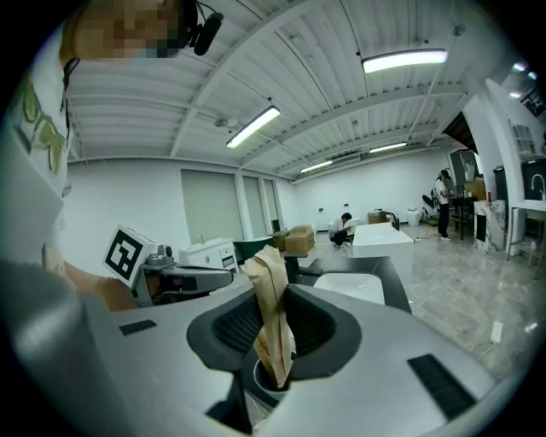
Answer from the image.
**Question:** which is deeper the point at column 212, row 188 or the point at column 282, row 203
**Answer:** The point at column 282, row 203 is deeper.

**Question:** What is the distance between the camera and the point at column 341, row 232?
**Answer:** The camera is 3.17 m from the point at column 341, row 232.

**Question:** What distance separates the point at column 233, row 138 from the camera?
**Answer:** It's roughly 2.12 m from the lens.

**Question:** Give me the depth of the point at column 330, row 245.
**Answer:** It's roughly 3.82 m from the lens.

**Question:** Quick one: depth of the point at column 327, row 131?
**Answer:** Looks like 2.85 m.

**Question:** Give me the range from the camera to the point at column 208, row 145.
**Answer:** 2.61 m, roughly.

